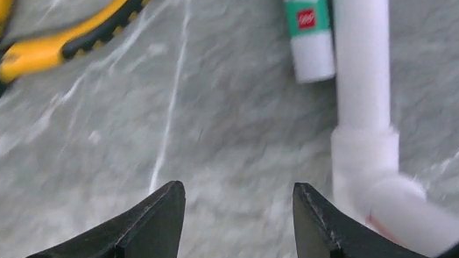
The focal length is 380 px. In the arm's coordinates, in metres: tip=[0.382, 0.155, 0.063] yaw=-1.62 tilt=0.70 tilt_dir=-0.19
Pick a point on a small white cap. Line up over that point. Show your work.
Small white cap: at (312, 46)
Spot straight below the gripper: (229, 160)
Gap right in the picture ≈ 0.039 m
Gap up in the picture ≈ 0.058 m
Picture right, in the arm's axes = (cos(yaw), sin(yaw)) = (cos(-1.62), sin(-1.62)) = (-0.049, -0.999)
Picture up, in the arm's axes = (-sin(yaw), cos(yaw)) = (0.999, -0.049)
Move = gap right × picture right + gap up × picture up = 0.039 × (-0.049, -0.999) + 0.058 × (0.999, -0.049) = (0.056, -0.042) m
New position = tip + move = (0.382, 0.155) + (0.056, -0.042) = (0.438, 0.113) m
Length of the move = √(0.056² + (-0.042)²) = 0.070 m
Lined up already (within 0.02 m)? 0.070 ≥ 0.02, so no
